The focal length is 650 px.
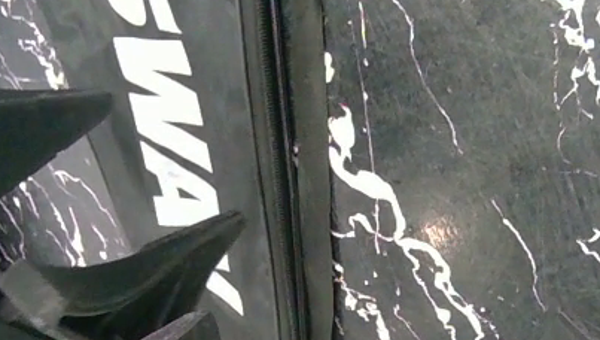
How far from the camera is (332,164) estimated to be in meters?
0.306

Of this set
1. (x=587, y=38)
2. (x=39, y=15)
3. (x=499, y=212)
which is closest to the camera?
(x=587, y=38)

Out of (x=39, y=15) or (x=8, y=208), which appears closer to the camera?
(x=39, y=15)

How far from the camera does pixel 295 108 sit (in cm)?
30.8

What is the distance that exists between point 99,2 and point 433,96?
19.2 cm

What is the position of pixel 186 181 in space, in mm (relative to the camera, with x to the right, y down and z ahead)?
(-60, 7, 366)

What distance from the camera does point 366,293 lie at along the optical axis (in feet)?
1.052

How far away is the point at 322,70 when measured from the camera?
29.2cm

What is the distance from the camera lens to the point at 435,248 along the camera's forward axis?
28.6 centimetres

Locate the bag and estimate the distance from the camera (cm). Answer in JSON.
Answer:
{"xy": [186, 26], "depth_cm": 32.6}

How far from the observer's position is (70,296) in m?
0.201

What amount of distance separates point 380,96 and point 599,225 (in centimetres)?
10.5

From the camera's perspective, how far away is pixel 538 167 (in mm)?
243

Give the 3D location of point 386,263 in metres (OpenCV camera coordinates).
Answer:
(0.042, 0.045, 0.307)

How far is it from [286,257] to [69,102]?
12.4 cm

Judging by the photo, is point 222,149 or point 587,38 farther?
point 222,149

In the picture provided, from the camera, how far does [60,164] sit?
446 millimetres

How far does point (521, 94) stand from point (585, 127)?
27 millimetres
